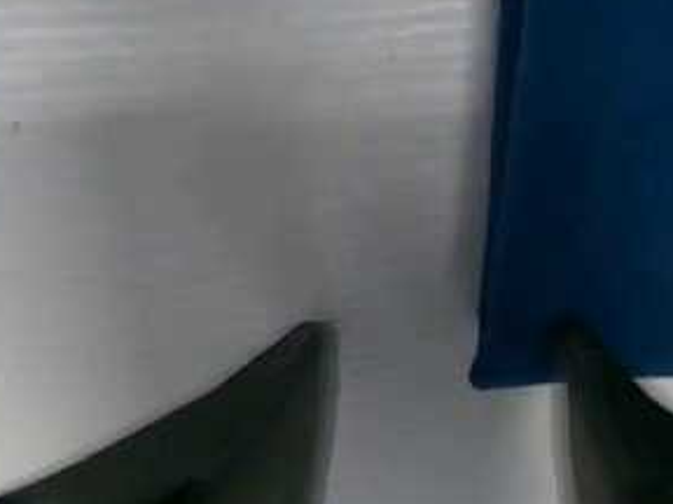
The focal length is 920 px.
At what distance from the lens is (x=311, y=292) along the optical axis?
5.93 inches

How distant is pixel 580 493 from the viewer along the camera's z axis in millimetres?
115

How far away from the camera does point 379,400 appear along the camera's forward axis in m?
0.162

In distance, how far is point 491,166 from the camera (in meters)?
0.143

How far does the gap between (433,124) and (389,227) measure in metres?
0.018

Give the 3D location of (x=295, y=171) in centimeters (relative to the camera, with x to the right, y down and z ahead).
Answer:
(-0.6, -1.2, 14.1)

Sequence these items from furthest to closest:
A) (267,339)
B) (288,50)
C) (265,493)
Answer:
1. (267,339)
2. (288,50)
3. (265,493)

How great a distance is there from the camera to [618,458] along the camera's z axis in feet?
0.285

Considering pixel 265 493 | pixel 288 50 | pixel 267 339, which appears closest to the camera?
pixel 265 493

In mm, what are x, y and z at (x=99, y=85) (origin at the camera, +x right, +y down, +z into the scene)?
(-32, -23, 132)

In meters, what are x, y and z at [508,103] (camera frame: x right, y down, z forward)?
(0.026, -0.023, 0.138)

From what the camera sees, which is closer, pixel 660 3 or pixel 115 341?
pixel 660 3

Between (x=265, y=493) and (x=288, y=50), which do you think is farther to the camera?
(x=288, y=50)

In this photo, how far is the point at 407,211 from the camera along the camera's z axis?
14.6 cm

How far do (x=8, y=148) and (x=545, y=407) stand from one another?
0.328 feet

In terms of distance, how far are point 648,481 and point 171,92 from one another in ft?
0.279

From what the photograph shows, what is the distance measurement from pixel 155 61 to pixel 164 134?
0.035 feet

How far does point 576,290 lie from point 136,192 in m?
0.072

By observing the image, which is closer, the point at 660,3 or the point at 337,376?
the point at 660,3

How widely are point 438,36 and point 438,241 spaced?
1.33 inches

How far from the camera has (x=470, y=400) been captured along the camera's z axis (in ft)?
0.541

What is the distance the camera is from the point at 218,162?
13.8 cm

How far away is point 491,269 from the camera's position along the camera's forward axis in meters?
0.149
